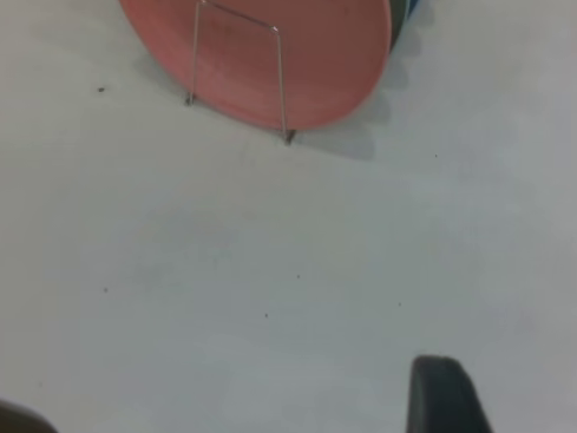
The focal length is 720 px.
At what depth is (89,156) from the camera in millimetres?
519

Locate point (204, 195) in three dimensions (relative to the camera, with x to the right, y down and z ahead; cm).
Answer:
(-5.9, -1.5, 50.7)

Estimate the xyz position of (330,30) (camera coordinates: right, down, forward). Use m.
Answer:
(0.027, -0.121, 0.471)

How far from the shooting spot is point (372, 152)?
535mm

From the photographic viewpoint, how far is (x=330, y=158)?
0.530 meters

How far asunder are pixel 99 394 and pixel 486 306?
25.2 cm

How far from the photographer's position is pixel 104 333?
44.8cm

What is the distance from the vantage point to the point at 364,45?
1.529 ft

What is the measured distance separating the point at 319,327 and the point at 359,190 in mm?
111

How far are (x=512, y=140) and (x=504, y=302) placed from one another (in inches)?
5.36

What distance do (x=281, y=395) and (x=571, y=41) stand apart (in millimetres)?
385

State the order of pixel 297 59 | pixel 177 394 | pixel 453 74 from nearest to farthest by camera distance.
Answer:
pixel 177 394 → pixel 297 59 → pixel 453 74

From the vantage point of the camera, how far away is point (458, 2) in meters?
0.622

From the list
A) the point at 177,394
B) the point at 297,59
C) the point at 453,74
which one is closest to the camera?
the point at 177,394

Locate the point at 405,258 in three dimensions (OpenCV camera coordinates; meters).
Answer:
(0.079, 0.029, 0.489)

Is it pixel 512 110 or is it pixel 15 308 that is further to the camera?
pixel 512 110

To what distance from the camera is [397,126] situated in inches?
21.62

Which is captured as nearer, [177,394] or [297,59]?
[177,394]

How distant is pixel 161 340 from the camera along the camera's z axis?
44.8 cm

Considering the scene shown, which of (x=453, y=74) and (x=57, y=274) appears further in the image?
(x=453, y=74)

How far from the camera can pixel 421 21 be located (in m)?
0.609

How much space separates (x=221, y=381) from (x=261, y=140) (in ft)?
0.613

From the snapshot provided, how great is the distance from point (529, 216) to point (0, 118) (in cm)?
39.0
